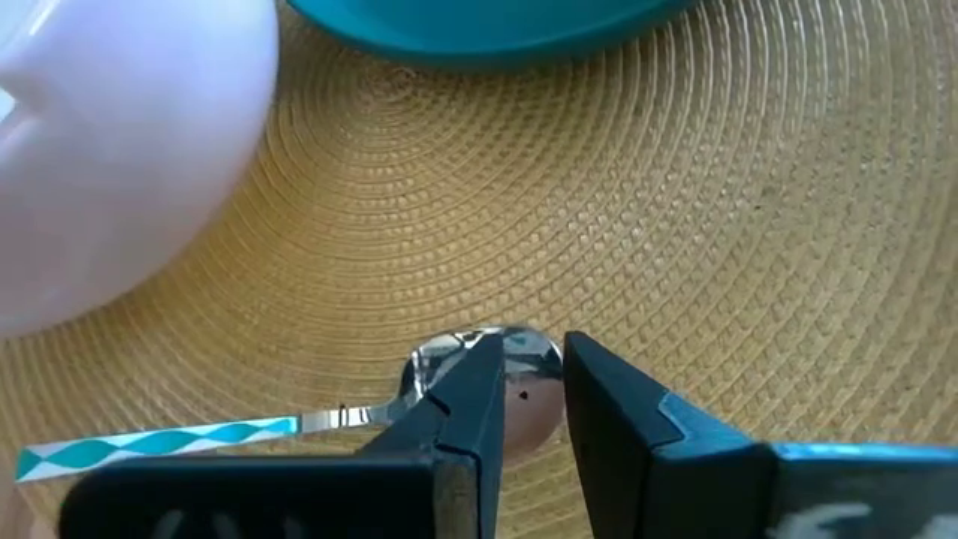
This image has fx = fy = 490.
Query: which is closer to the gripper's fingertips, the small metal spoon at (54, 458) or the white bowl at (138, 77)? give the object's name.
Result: the white bowl
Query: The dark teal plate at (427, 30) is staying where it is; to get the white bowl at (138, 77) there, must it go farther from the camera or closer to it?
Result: farther
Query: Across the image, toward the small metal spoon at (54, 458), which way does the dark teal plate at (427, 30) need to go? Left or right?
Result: left
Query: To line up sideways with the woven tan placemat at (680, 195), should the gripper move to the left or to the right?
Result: right
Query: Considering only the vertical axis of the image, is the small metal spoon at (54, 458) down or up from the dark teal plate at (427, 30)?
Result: down
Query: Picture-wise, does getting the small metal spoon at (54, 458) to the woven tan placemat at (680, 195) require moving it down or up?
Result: up
